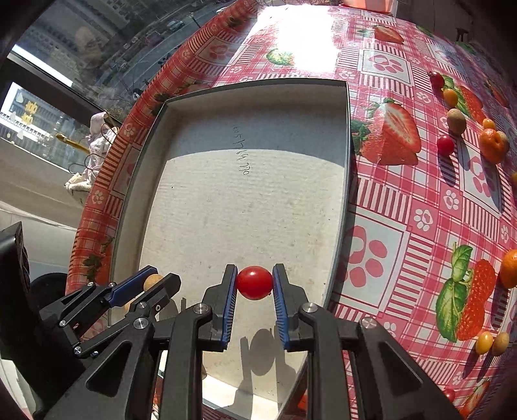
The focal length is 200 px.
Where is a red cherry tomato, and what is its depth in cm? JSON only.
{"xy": [254, 282], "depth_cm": 10.9}
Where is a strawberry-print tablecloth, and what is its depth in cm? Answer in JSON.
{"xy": [403, 210], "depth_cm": 12.6}
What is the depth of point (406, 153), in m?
0.132
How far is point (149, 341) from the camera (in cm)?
5.8
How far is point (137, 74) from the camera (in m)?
2.277
